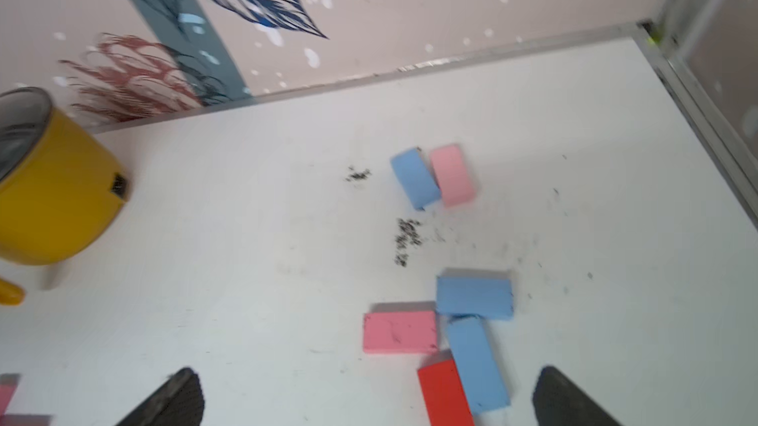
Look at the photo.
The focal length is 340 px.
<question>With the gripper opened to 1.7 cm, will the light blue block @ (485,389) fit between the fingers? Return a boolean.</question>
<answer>False</answer>
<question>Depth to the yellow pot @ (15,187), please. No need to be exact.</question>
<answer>Approximately 32 cm.</answer>
